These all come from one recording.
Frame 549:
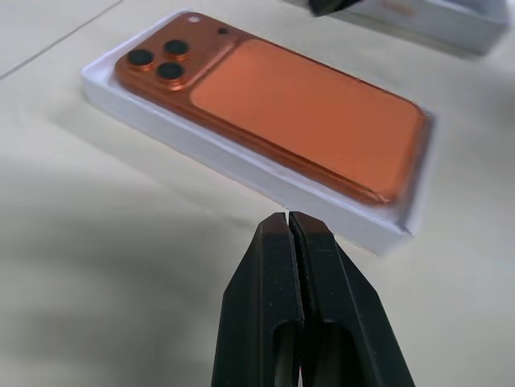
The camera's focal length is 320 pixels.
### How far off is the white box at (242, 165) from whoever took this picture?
It's about 15.1 cm away.

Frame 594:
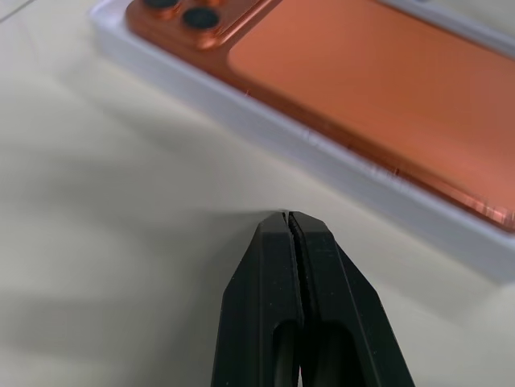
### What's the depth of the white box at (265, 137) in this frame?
Around 10.6 cm.

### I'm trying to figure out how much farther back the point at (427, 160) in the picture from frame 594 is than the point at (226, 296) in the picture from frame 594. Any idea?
2.7 cm, approximately.

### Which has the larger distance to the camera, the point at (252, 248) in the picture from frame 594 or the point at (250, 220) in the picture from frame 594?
The point at (250, 220) in the picture from frame 594 sits farther back.

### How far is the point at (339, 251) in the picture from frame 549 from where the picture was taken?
I'd say 7.1 cm.

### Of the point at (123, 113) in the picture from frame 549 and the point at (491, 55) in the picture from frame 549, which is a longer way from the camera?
The point at (491, 55) in the picture from frame 549, it's more distant.

